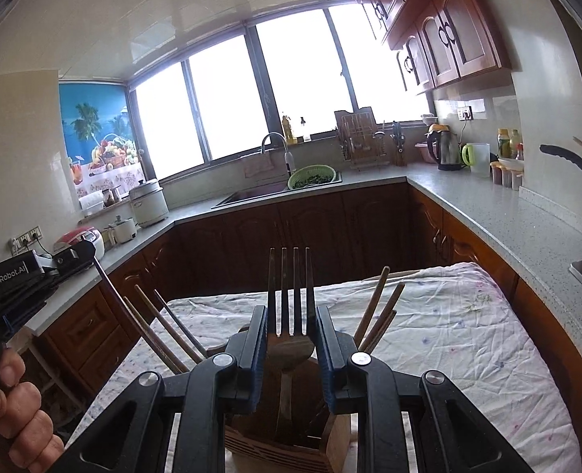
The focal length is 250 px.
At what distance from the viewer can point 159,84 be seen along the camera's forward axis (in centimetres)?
184.6

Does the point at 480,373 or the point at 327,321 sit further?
the point at 480,373

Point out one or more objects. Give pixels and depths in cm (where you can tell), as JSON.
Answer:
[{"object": "slatted wooden utensil holder", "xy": [283, 436]}, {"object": "cloth-covered table", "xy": [465, 335], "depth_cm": 29.9}, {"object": "silver metal fork", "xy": [290, 349]}]

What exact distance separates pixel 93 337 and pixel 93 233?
56.3cm

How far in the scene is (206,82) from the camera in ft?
5.986

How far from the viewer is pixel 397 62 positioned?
4.482ft

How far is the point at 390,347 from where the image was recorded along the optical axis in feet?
1.099

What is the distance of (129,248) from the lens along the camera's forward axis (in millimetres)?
1165

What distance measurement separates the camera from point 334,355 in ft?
0.246

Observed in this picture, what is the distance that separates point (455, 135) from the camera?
108.1 cm

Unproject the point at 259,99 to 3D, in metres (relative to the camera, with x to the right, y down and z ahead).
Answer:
(-0.260, -1.148, 1.838)

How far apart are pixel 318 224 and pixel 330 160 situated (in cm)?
61.0

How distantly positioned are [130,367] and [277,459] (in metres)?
0.403

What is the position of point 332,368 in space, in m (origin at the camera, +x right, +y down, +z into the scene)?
(0.013, 0.041, 0.069)

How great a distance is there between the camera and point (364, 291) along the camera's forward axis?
0.482 metres

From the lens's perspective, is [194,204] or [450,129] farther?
[194,204]

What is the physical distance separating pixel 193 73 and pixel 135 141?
34.39 inches
